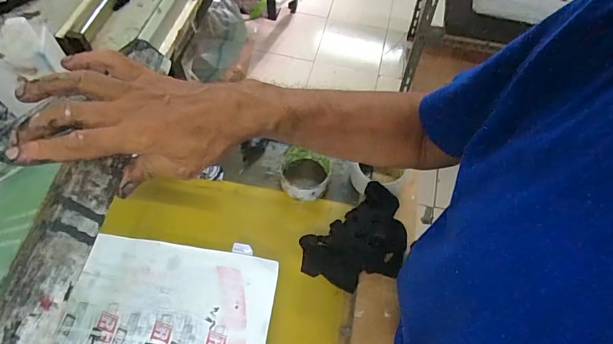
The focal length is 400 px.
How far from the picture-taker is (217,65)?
1.541m

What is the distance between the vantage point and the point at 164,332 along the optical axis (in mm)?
539

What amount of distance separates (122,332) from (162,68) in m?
0.367

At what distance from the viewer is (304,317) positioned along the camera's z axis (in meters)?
0.591

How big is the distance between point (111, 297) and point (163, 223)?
0.421 ft

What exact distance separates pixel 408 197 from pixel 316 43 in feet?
4.932

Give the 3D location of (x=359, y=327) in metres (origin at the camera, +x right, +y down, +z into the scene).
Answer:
(0.073, 0.212, 0.552)

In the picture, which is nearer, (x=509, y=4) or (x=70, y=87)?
(x=70, y=87)

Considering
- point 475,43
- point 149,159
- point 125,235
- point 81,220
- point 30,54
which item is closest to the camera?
point 81,220

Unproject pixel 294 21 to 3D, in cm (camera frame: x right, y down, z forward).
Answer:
(-5.4, -69.6, 187.5)

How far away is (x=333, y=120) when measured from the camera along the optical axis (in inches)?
14.94

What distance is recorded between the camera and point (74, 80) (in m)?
0.296

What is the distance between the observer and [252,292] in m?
0.567

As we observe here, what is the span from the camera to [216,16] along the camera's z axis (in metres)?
1.478

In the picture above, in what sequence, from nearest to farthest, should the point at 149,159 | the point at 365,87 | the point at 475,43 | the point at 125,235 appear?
1. the point at 149,159
2. the point at 125,235
3. the point at 475,43
4. the point at 365,87

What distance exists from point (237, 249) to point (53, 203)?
13.19 inches

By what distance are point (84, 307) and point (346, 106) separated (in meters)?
0.449

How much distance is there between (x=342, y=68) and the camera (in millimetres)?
1715

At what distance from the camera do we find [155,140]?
0.307m

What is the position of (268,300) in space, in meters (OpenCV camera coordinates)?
(-0.052, 0.180, 0.564)

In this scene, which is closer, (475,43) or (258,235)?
(258,235)

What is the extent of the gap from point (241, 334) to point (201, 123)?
0.339 meters
